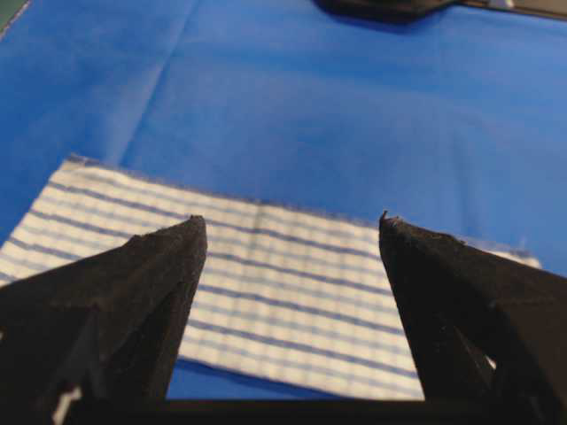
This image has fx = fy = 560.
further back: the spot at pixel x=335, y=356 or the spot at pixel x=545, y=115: The spot at pixel x=545, y=115.
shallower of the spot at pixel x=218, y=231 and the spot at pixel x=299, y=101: The spot at pixel x=218, y=231.
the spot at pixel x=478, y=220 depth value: 0.439 meters.
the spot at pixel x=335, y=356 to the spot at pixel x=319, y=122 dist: 0.225 meters.
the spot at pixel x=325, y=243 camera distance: 0.412 meters.
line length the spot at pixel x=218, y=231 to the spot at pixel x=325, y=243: 0.079 meters.
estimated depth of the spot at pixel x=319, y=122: 0.502 meters.
